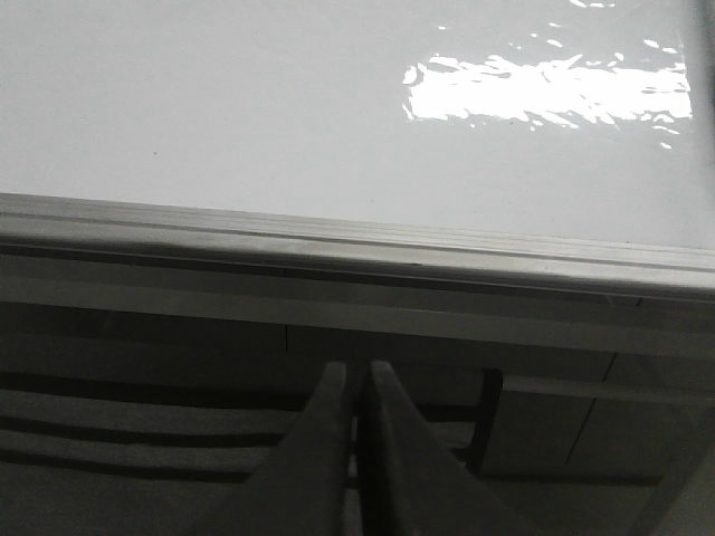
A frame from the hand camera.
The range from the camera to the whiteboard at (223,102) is 9.5 in.
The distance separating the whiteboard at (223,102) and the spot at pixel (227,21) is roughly 1.5 in.
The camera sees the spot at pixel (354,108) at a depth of 9.4 in.
